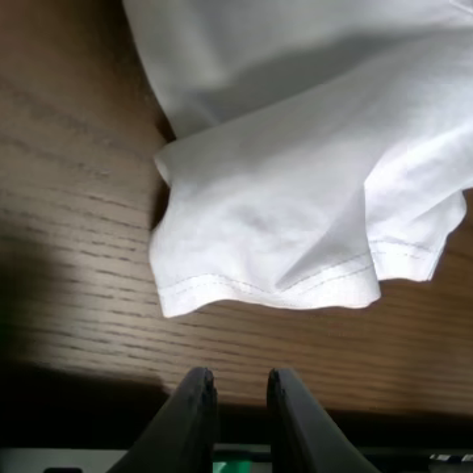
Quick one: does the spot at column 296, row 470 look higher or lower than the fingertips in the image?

lower

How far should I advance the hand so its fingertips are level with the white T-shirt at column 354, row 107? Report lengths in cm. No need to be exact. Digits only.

10

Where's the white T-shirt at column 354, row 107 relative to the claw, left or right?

right

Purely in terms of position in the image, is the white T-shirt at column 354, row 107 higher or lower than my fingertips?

higher

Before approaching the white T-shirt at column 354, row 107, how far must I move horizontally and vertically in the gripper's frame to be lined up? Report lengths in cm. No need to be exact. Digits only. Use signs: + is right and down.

[4, -4]

